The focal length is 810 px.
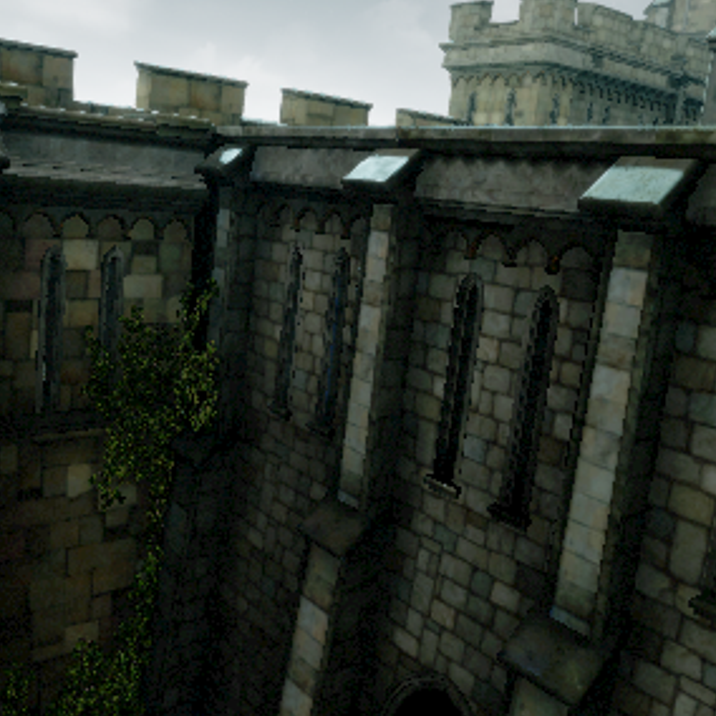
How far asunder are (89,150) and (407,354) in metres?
5.44

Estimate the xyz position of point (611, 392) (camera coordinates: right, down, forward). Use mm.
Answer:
(2282, 285, 7922)

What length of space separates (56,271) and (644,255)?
7.95 metres

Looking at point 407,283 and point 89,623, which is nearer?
point 407,283

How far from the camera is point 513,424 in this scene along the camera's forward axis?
9.29 m

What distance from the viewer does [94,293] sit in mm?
11857

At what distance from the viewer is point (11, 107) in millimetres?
9988

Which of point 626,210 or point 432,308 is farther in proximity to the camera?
point 432,308

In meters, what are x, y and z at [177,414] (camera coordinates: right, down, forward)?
(-3.04, 0.91, 13.14)

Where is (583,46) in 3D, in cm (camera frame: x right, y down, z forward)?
(690, -985, 2602)

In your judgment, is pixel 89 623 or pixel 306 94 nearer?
pixel 89 623

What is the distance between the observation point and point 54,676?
491 inches

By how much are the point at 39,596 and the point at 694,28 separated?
149 feet

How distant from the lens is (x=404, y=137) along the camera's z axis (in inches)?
380

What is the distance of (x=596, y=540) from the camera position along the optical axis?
8149 millimetres

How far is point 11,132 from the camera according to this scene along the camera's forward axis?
406 inches

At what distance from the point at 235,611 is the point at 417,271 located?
257 inches

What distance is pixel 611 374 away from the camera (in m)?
7.91

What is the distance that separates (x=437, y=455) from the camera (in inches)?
398

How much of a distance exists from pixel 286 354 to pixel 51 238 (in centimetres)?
387

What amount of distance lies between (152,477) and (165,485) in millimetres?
452

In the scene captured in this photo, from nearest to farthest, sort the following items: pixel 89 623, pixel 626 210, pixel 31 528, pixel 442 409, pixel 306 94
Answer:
pixel 626 210
pixel 442 409
pixel 31 528
pixel 89 623
pixel 306 94

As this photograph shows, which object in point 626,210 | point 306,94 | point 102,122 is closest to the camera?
point 626,210
